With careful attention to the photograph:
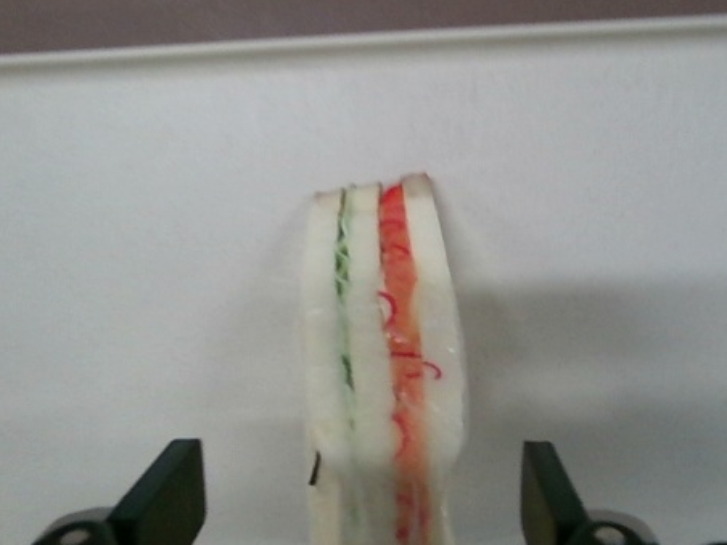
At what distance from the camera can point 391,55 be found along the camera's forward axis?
0.789 feet

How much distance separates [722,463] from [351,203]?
18.8 centimetres

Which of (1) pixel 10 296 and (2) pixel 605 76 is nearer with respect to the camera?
(2) pixel 605 76

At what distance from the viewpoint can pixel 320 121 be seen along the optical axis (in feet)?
0.807

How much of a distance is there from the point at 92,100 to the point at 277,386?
0.135 metres

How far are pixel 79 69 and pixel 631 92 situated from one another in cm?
21.6

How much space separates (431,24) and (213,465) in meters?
0.200

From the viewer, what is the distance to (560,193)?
24.1 cm

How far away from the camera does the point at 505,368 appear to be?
25.2 cm

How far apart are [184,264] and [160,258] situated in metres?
0.010

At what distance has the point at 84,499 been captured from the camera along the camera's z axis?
0.275 meters

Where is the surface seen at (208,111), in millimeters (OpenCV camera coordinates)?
(-61, -63, 249)

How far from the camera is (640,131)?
23.6 centimetres

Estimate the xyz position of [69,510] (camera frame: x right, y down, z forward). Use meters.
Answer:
(-0.124, 0.101, 0.276)

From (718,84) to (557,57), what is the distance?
0.064m

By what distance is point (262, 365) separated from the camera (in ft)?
0.856

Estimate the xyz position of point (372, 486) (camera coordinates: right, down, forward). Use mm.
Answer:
(3, 59, 173)

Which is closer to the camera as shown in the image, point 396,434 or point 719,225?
point 396,434

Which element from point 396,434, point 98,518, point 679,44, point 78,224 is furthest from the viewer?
point 78,224

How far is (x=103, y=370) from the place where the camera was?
267mm

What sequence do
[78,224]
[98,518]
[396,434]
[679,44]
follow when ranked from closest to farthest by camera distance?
1. [98,518]
2. [396,434]
3. [679,44]
4. [78,224]

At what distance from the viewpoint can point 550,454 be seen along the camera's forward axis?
13.9cm

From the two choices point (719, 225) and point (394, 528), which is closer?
point (394, 528)
